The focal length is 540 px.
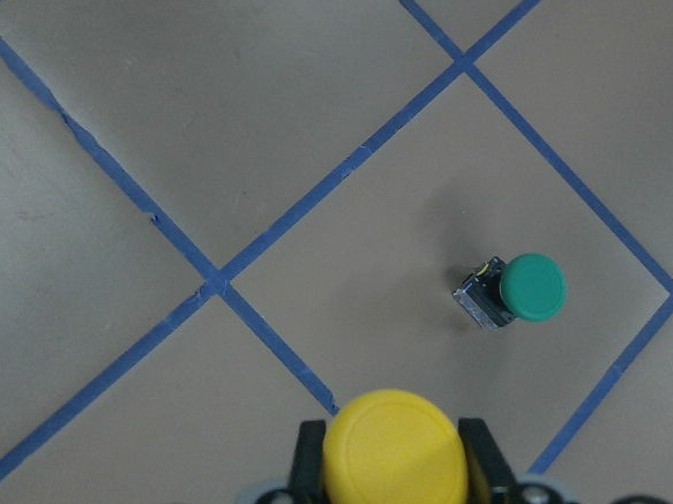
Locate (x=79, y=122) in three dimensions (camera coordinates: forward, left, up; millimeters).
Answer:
(353, 166, 83)

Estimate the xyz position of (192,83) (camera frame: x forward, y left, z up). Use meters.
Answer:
(0.367, 0.097, 0.114)

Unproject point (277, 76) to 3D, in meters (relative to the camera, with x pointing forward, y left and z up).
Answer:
(0.377, 0.041, 0.122)

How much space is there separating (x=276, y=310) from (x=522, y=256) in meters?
0.156

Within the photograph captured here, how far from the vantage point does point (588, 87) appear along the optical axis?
411mm

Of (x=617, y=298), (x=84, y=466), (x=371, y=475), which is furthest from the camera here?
(x=617, y=298)

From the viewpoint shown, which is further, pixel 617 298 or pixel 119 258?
pixel 617 298

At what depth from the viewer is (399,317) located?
36.1cm

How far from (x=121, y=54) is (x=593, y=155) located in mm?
345

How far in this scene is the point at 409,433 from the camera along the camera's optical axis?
14.1 cm

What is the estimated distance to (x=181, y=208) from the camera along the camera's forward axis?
35.3 centimetres

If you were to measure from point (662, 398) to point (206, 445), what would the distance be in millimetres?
318

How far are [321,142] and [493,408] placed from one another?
0.711 ft

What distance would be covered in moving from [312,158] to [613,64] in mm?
253

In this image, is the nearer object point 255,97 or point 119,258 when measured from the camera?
point 119,258

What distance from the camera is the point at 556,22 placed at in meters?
0.416

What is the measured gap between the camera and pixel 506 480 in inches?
4.71

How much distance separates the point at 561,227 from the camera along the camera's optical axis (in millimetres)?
388

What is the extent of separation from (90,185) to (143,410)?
0.146 meters

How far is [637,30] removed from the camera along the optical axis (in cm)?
42.6

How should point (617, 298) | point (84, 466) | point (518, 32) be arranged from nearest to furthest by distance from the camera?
1. point (84, 466)
2. point (617, 298)
3. point (518, 32)

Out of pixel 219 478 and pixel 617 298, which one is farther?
pixel 617 298

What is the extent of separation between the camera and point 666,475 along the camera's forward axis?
36.8cm
